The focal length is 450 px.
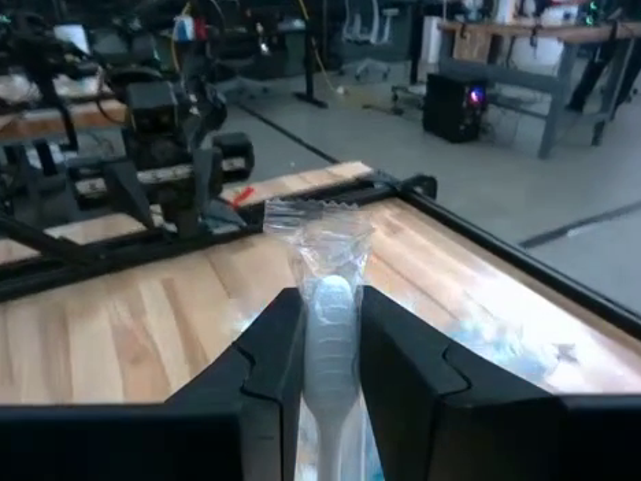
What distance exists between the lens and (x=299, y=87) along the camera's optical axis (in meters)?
5.049

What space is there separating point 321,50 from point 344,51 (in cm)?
30.6

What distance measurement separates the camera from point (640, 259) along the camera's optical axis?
2230 mm

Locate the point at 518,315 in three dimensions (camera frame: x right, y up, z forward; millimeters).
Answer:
(223, -85, 517)

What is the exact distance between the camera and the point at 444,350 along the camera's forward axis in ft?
0.241

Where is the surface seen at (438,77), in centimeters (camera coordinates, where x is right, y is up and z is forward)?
(94.0, 130.2, 359.4)

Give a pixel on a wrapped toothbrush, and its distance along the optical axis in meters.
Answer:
(329,288), 0.105 meters

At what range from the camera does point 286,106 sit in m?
4.805

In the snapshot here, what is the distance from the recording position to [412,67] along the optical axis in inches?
199.13

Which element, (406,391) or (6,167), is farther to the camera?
(6,167)

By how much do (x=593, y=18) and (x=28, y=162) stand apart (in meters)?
3.855

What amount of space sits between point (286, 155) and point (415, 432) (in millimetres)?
3483

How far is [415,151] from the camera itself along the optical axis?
11.665 feet

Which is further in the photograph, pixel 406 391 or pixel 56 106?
pixel 56 106

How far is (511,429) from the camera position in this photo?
4.6 centimetres

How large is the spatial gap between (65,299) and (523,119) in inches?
146.29

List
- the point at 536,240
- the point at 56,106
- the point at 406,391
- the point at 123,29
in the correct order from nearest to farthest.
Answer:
the point at 406,391, the point at 123,29, the point at 56,106, the point at 536,240

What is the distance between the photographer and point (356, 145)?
3685 mm
